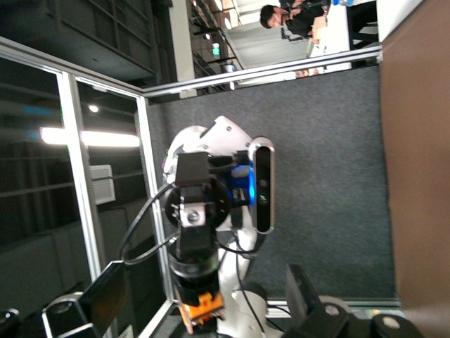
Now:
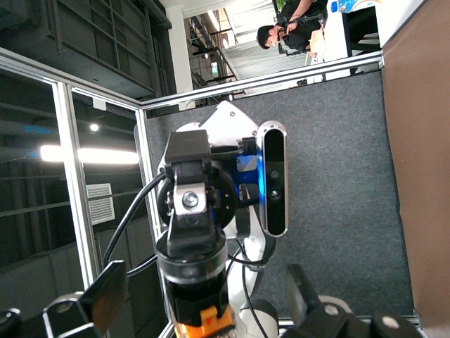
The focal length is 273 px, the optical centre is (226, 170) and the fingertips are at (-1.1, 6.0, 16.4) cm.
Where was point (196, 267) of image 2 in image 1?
[197, 267]
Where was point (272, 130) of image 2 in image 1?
[262, 147]
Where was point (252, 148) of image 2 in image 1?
[245, 159]
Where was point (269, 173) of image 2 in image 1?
[259, 181]
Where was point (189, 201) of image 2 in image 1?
[192, 216]
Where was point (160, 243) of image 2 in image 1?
[172, 248]
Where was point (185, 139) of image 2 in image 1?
[190, 163]
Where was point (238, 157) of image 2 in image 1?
[232, 168]
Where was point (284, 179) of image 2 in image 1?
[270, 188]
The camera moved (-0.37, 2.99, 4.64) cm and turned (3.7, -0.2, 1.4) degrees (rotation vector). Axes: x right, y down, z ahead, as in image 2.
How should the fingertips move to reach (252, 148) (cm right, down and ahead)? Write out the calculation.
In image 1: (245, 159)
Lens distortion: small
Corrected for the turn = (245, 159) rotated by (-3.7, 0.2, -1.4) degrees = (246, 176)
Disparity in y = 176 - 148 = 28 px
Pixels from centre = 176 - 170 = 6 px
Depth = (focal length · move down - pixels from centre · move ahead) / disparity = (273 · 2.99 - 6 · 4.64) / 28 = (816.27 - 27.84) / 28 = 788.43 / 28 = 28.2 cm
Right of the camera = (x - centre x) · depth / focal length = (252 - 226) · 28.2 / 273 = 2.7 cm
Down from the camera = (y - centre y) · depth / focal length = (148 - 170) · 28.2 / 273 = -2.3 cm
From the fingertips = (right, down, depth) - fingertips = (2.7, -2.3, 28.2) - (-1.1, 6.0, 16.4) = (3.8, -8.3, 11.8) cm
Between the fingers? no
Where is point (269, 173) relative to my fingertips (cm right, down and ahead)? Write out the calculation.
In image 1: (259, 181)
Lens distortion: small
Corrected for the turn = (259, 181) rotated by (-3.7, 0.2, -1.4) degrees = (261, 198)
Disparity in y = 198 - 173 = 25 px
Pixels from centre = 198 - 170 = 28 px
Depth = (focal length · move down - pixels from centre · move ahead) / disparity = (273 · 2.99 - 28 · 4.64) / 25 = (816.27 - 129.92) / 25 = 686.35 / 25 = 27.5 cm
Right of the camera = (x - centre x) · depth / focal length = (269 - 226) · 27.5 / 273 = 4.3 cm
Down from the camera = (y - centre y) · depth / focal length = (173 - 170) · 27.5 / 273 = 0.3 cm
From the fingertips = (right, down, depth) - fingertips = (4.3, 0.3, 27.5) - (-1.1, 6.0, 16.4) = (5.4, -5.7, 11.1) cm
Between the fingers? no
